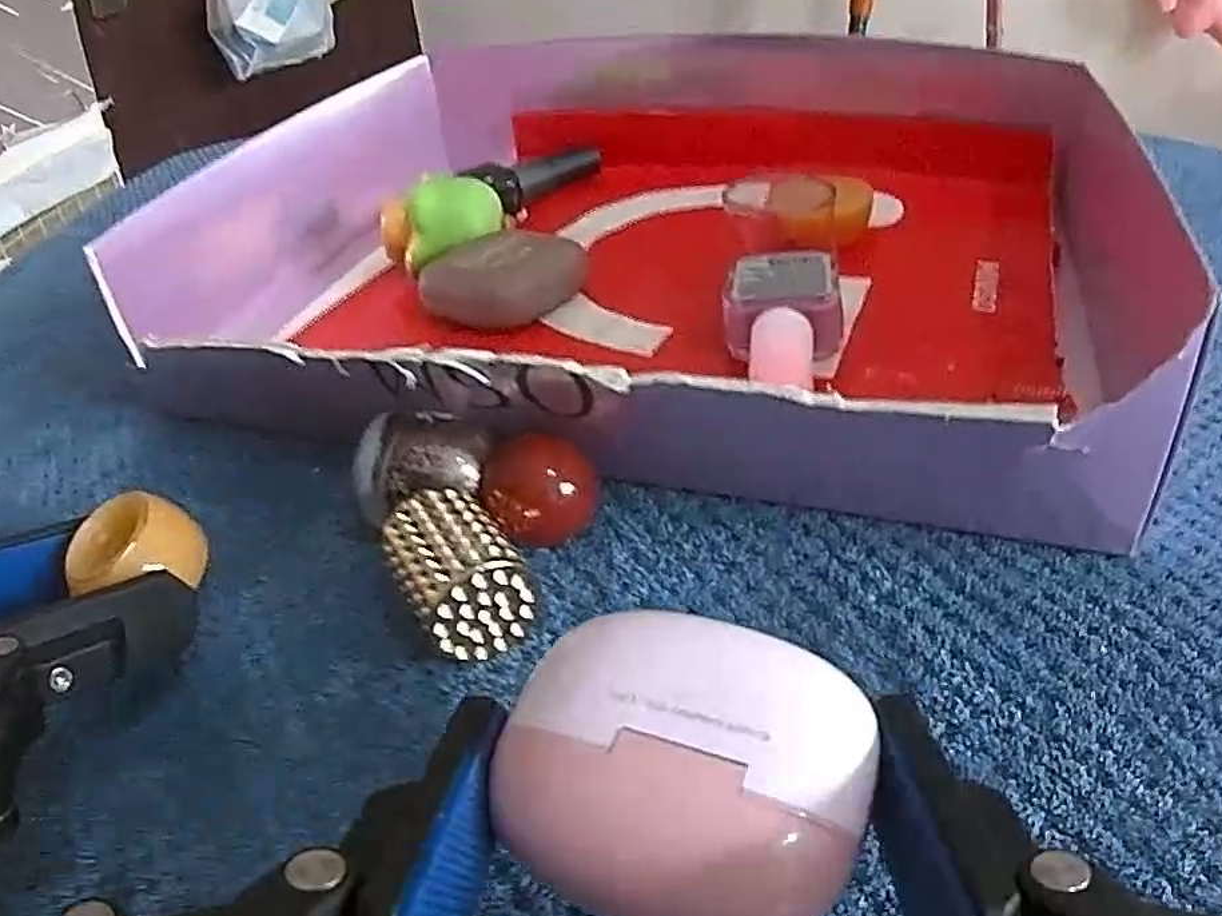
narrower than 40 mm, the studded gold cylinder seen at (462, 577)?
yes

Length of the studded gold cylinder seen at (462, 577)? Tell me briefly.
39 mm end to end.

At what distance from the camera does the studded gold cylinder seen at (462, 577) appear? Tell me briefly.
The depth is 158 mm.

